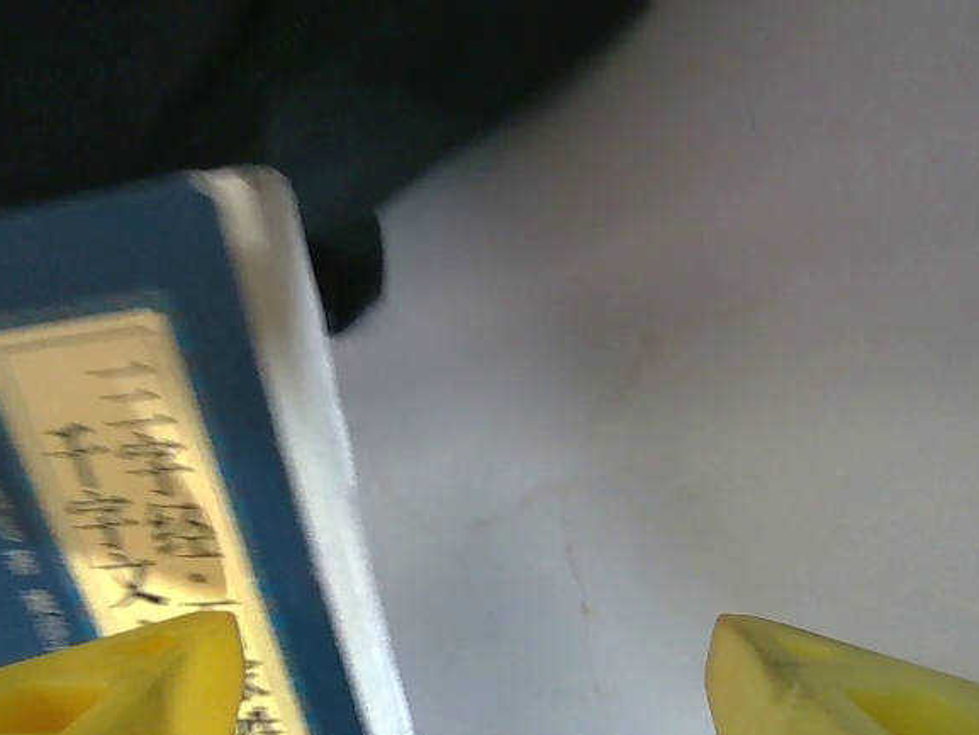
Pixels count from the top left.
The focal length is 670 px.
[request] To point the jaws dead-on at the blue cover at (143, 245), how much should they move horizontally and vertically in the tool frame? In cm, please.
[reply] 4.3 cm to the left, 5.3 cm up
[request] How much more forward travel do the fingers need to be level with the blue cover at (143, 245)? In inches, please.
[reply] Approx. 0.6 in
